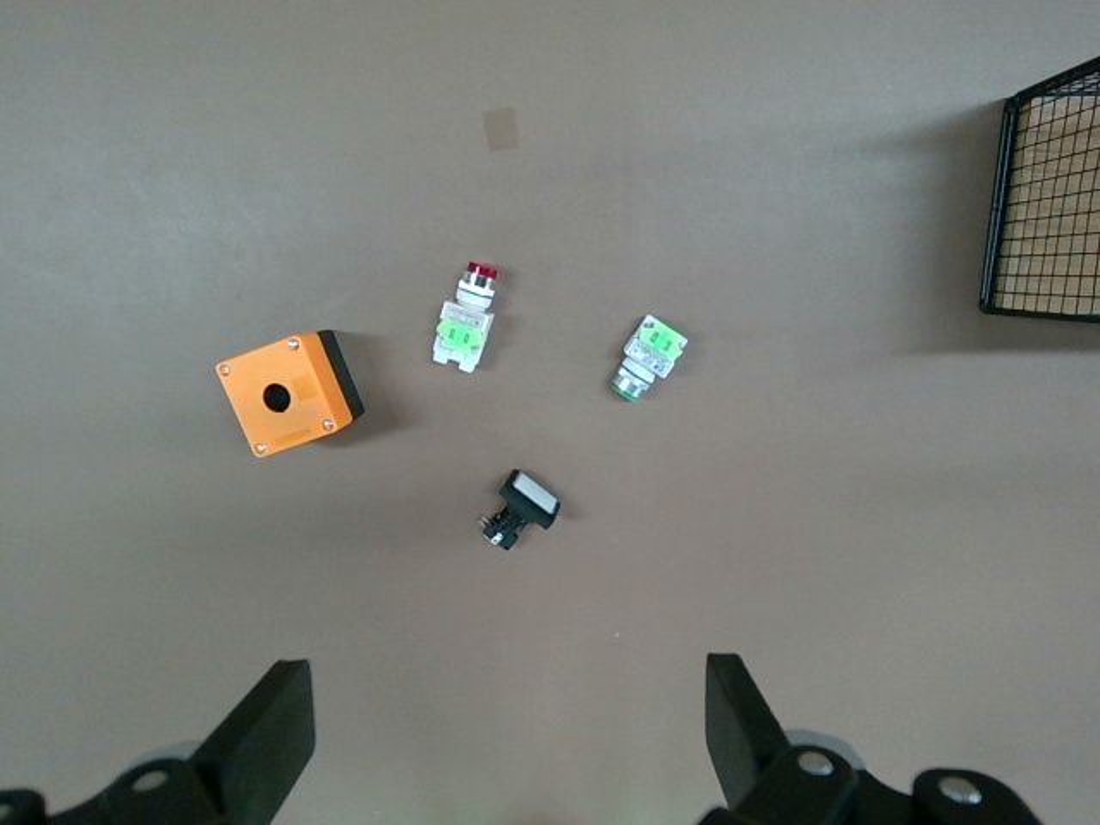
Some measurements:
**Question:** how wide would u say the orange box is
1: 2.2 inches
2: 3.4 inches
**Answer:** 2

**Question:** How far away from the viewer does the orange box sit?
1: 9.5 inches
2: 19.5 inches
**Answer:** 2

